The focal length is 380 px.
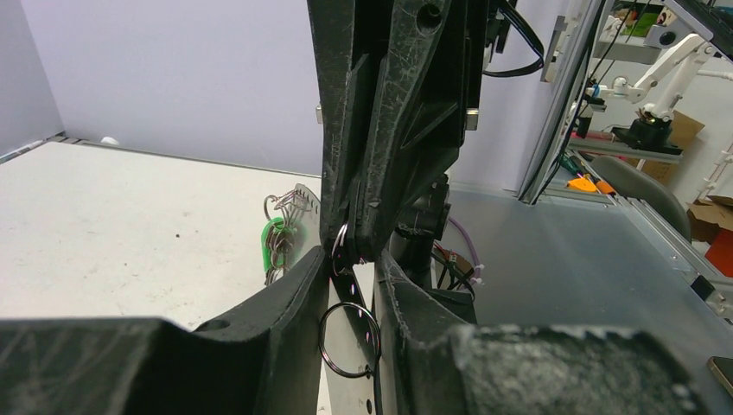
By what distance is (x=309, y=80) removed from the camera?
2.370ft

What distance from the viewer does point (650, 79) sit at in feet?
3.555

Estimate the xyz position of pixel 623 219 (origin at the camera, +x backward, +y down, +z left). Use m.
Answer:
(-0.757, 0.014, -0.530)

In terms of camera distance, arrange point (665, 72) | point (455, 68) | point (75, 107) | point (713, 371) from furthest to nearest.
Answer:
point (665, 72), point (75, 107), point (713, 371), point (455, 68)

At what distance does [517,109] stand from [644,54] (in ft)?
0.840

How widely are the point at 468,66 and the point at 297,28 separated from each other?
61.4cm

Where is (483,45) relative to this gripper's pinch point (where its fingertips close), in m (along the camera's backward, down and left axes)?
(-0.008, -0.087, -0.055)

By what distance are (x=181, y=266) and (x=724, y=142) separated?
102.57 inches

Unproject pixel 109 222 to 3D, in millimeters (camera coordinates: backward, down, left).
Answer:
(-569, 16, 392)

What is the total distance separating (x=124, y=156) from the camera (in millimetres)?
745

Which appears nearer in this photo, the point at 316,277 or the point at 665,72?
the point at 316,277

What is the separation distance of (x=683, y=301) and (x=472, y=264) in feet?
1.062

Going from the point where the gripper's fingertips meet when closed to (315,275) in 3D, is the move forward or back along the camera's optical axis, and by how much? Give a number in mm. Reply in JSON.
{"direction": "back", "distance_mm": 43}

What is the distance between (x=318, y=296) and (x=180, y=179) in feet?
2.263

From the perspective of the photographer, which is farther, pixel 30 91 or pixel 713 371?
pixel 30 91

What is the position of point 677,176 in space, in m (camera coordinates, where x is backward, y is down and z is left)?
(-2.192, -0.210, -1.857)

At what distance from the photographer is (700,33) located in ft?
1.692

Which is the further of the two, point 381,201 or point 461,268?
point 461,268

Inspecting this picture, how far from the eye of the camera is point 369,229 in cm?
11.5

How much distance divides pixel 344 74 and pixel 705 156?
2698mm

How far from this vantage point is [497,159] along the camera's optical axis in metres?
0.766

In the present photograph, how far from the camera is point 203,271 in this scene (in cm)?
50.3

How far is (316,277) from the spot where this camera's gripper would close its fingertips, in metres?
0.044

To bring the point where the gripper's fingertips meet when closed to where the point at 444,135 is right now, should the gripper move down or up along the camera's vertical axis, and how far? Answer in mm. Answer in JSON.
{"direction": "up", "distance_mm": 50}

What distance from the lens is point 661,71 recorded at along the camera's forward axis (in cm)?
107.9

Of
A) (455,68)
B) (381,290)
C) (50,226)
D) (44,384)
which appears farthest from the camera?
(50,226)

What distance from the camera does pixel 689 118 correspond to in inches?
86.05
